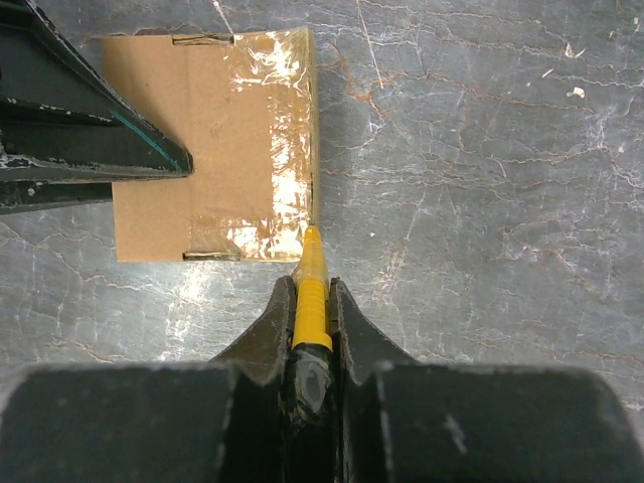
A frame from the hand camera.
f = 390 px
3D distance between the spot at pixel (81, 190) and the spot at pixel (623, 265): 33.3cm
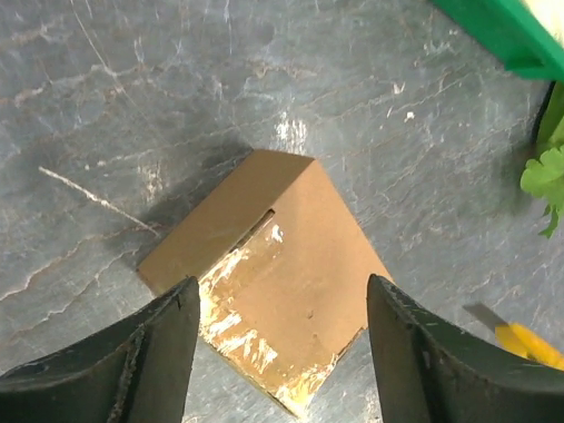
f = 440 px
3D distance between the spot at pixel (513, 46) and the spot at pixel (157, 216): 30.1cm
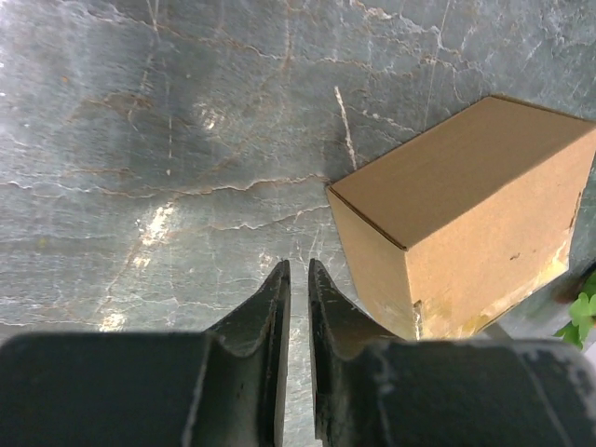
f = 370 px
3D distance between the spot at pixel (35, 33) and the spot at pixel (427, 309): 17.7cm
